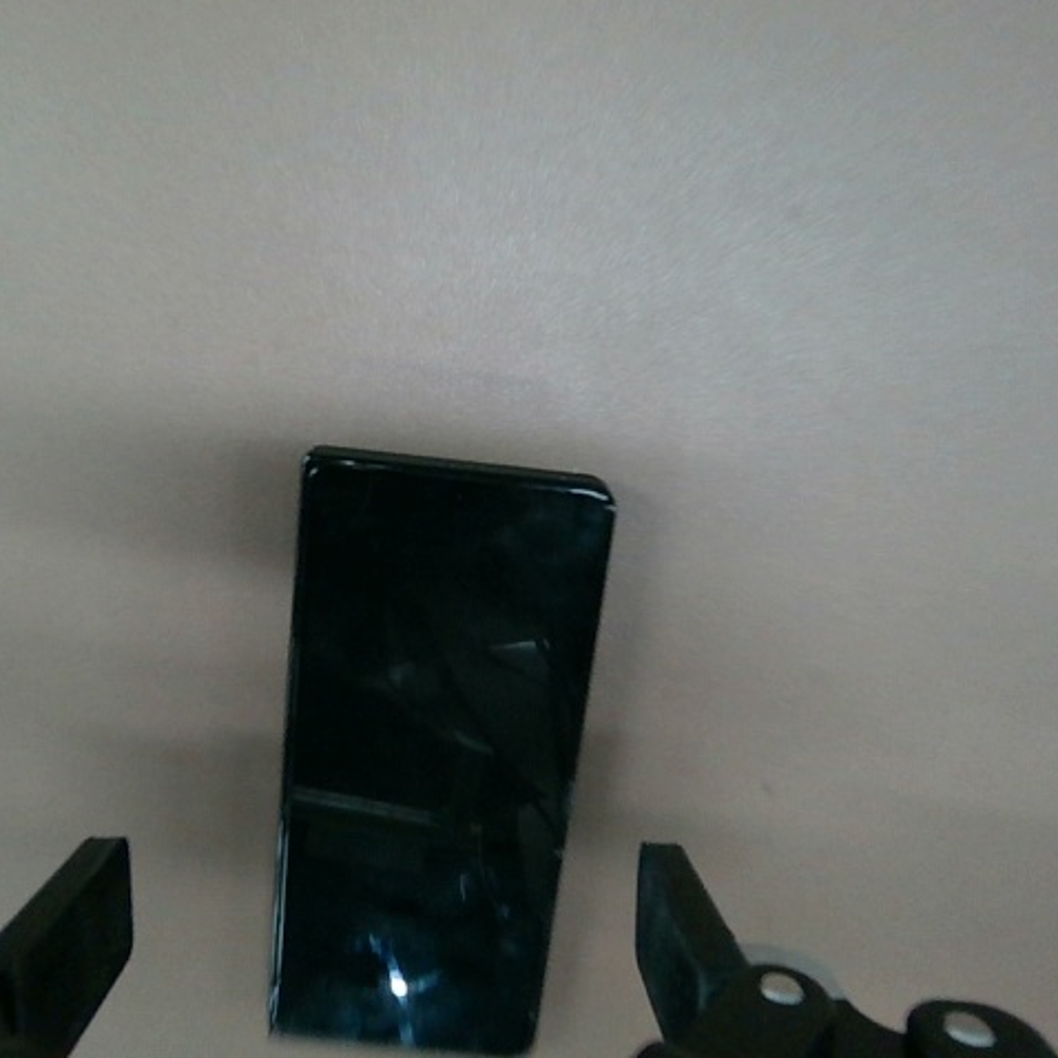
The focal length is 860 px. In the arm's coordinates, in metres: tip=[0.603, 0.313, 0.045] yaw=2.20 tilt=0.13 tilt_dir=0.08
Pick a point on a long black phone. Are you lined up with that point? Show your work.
Long black phone: at (439, 738)
Spot straight below the gripper: (407, 768)
Error right in the image ≈ 0.007 m
Error up in the image ≈ 0.008 m
Image right, in the arm's axes = (cos(yaw), sin(yaw)) = (cos(2.20), sin(2.20)) = (-0.589, 0.808)
Image up, in the arm's axes = (-sin(yaw), cos(yaw)) = (-0.808, -0.589)
Move = error right × image right + error up × image up = 0.007 × (-0.589, 0.808) + 0.008 × (-0.808, -0.589) = (-0.011, 0.001) m
Target = tip + move = (0.603, 0.313) + (-0.011, 0.001) = (0.592, 0.314) m
Length of the move = √((-0.011)² + 0.001²) = 0.011 m
Lined up (within 0.02 m)? 0.011 < 0.02, so yes
